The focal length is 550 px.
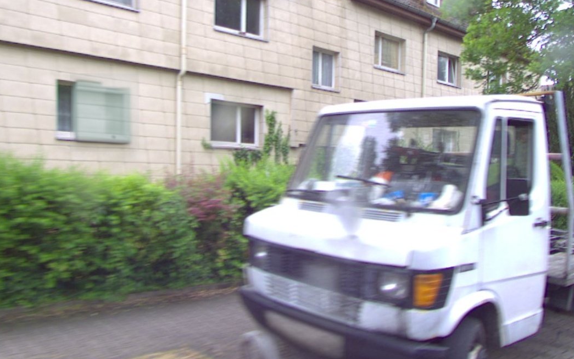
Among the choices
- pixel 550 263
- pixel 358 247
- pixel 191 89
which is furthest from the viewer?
pixel 191 89

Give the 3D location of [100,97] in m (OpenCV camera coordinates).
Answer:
(-3.94, -1.67, 11.45)

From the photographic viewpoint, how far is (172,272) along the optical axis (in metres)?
6.42

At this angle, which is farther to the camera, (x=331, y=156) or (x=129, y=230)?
(x=129, y=230)

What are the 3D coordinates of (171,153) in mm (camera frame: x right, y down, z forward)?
(-2573, -560, 12094)

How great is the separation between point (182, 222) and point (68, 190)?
125cm

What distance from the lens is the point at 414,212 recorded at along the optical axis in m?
3.61

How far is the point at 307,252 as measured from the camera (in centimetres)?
384

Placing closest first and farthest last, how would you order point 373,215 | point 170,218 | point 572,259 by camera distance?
point 373,215, point 572,259, point 170,218

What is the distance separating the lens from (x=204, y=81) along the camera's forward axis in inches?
499

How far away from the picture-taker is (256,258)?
4403 millimetres

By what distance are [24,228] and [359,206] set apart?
3.26m

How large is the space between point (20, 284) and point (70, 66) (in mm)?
6443

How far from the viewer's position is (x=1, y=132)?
965cm

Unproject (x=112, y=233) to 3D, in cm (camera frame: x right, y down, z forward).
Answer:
(-184, 55, 570)

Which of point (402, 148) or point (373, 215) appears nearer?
point (373, 215)

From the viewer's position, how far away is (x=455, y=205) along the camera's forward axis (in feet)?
11.7

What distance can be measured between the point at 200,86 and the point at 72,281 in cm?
752

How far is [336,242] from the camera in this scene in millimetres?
3609

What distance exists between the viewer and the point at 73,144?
34.6 ft

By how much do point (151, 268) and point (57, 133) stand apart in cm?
541

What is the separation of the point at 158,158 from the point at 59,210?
6651 millimetres
